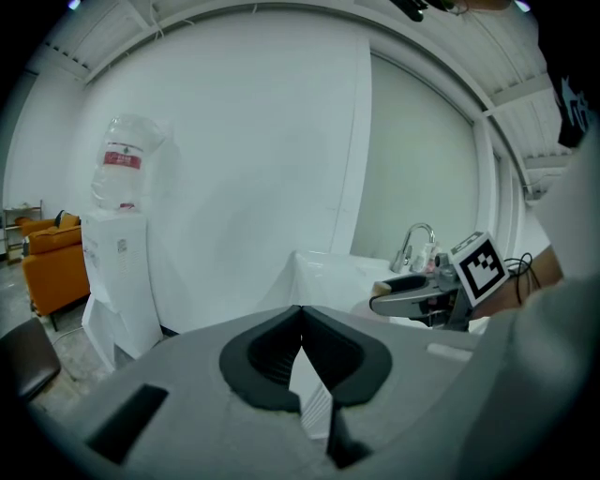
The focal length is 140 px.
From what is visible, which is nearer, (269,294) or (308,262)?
(308,262)

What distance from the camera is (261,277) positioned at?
24.75 inches

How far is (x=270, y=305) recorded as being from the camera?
2.151ft

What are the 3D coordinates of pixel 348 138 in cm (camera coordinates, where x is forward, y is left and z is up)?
(56.0, -22.2, 46.6)

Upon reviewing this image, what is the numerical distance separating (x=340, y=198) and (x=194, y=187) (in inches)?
26.43

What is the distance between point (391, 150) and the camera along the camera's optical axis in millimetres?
739

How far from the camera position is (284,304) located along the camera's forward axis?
65.8 cm

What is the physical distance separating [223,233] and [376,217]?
83.2cm

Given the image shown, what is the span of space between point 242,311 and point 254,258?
0.309m

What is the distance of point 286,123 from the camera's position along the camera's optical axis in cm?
53.2

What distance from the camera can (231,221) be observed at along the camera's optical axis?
0.581 metres

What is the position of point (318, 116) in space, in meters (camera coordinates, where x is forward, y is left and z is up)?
(0.535, -0.083, 0.565)

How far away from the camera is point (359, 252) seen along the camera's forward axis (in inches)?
31.80

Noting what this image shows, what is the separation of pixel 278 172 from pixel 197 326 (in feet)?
3.196

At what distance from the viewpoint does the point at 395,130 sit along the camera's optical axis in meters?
0.721

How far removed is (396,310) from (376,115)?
3.706ft

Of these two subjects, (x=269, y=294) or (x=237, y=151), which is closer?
(x=237, y=151)

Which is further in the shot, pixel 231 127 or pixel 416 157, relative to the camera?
pixel 416 157

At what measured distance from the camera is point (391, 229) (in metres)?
0.807

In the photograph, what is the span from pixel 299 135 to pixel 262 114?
8.02 inches

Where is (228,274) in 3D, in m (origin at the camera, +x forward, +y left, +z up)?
(0.616, 0.341, -0.171)
